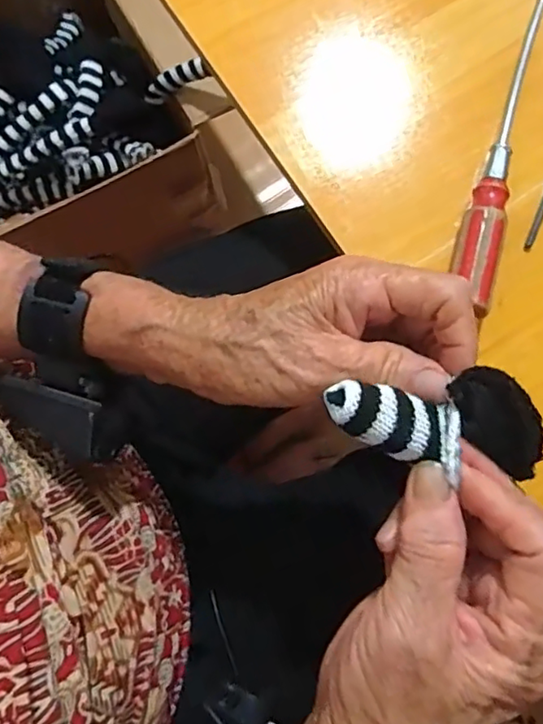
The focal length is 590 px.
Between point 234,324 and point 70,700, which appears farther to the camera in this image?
point 70,700

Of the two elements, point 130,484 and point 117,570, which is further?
point 130,484

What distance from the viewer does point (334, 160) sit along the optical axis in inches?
14.11

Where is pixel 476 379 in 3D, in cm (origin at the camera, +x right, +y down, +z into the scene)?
(7.9, 0.6, 22.5)

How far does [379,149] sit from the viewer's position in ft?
1.176

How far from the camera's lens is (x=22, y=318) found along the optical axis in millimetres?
280

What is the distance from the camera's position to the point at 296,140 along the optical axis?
36.0 centimetres

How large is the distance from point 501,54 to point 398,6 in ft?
0.244

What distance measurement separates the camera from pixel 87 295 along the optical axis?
0.893ft

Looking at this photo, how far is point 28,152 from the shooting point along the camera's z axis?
0.623m

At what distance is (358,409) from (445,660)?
0.086 m

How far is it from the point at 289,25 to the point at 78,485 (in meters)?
0.310

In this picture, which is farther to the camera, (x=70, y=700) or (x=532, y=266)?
(x=532, y=266)

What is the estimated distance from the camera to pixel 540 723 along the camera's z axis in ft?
2.549

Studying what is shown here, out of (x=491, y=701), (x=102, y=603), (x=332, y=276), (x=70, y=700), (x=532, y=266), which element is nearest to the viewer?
(x=491, y=701)

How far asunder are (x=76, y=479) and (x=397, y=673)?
7.81 inches

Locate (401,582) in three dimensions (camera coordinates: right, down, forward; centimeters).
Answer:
(4.6, 7.6, 21.3)

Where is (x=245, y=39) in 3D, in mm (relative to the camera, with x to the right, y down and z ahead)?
(-17, -211, 371)

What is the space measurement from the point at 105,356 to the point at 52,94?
47.7 centimetres

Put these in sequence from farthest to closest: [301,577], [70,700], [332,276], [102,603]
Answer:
[301,577]
[102,603]
[70,700]
[332,276]

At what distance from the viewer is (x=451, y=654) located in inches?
8.13

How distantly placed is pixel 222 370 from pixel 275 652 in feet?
0.677

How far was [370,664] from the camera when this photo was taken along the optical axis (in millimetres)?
207
